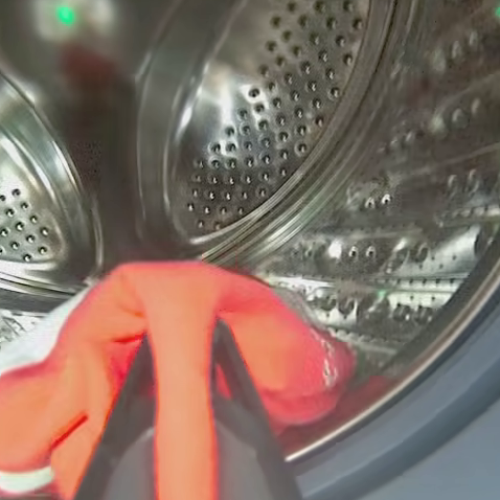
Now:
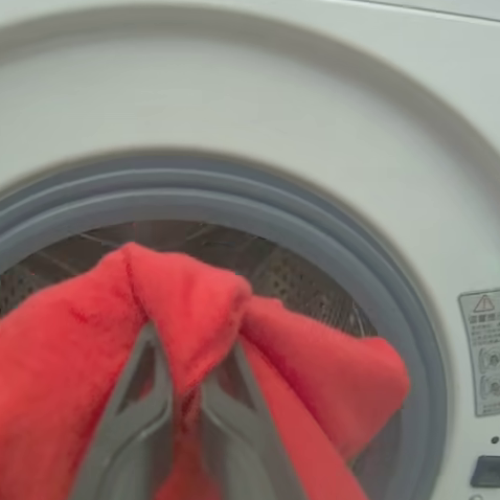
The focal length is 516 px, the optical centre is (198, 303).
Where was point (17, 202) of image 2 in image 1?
out of view
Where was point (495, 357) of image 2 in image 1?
out of view
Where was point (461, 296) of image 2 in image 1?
out of view
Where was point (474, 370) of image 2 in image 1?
out of view
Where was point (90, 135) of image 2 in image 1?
out of view
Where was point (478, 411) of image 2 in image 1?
out of view
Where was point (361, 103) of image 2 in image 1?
out of view
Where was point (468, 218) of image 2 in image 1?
out of view
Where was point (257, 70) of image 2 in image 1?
out of view
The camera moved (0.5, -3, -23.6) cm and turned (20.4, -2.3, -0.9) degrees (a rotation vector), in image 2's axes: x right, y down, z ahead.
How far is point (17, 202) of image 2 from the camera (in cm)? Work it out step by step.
Same point in image 1: out of view, so can't triangulate
Depth by eye ≈ 25.7 cm
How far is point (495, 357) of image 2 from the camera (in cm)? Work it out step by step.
Same point in image 1: out of view, so can't triangulate
Depth by eye ≈ 29.9 cm
